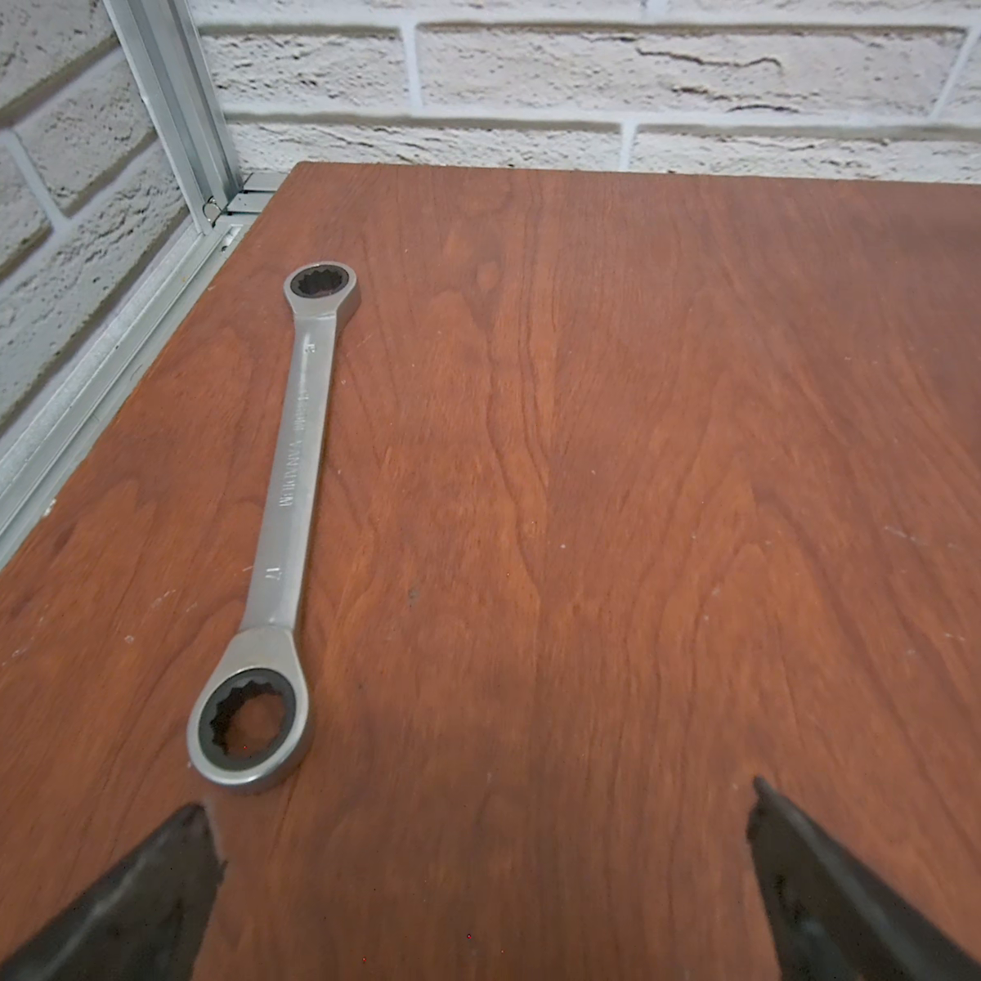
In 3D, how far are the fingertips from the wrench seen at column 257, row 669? 9 centimetres
